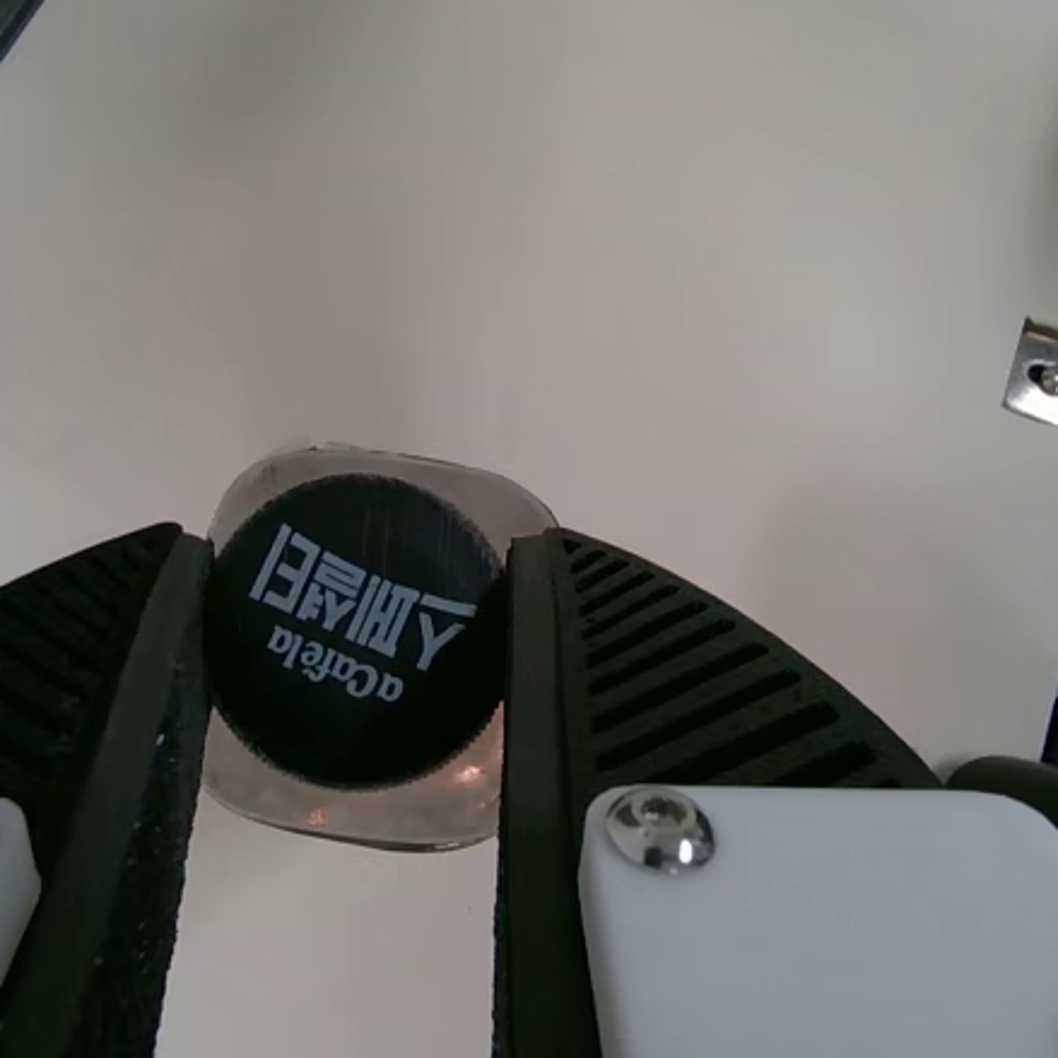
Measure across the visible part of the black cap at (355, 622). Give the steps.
True size ~ 3.8 cm
Edges: (355, 475), (355, 786)
Size in pixels = 786 - 475 = 311 px
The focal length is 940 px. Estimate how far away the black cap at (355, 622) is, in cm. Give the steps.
Depth = focal length * true size / size in pixels = 940 * 3.8 / 311 = 11.5 cm
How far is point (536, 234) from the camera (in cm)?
36.3
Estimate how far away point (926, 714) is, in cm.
30.7
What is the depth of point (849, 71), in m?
0.38
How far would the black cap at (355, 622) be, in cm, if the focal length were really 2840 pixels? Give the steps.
Depth = focal length * true size / size in pixels = 2840 * 3.8 / 311 = 34.7 cm
